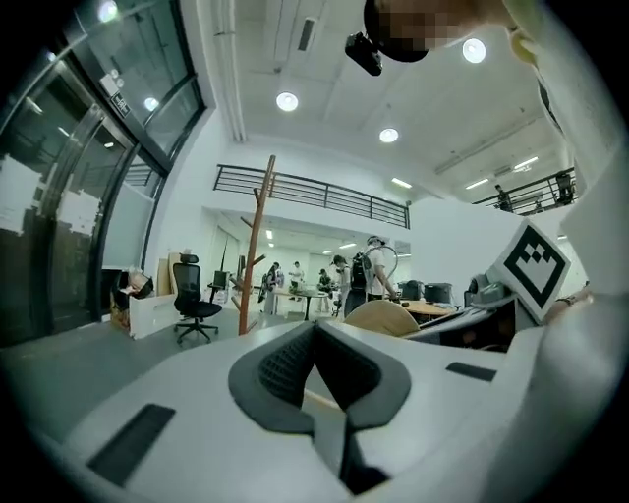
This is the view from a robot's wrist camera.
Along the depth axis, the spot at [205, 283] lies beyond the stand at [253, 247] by 3.32 m.
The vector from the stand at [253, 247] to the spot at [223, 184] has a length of 4.08 m.
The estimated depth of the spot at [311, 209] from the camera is 3.97 m.
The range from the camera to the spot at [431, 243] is 3.77 m.
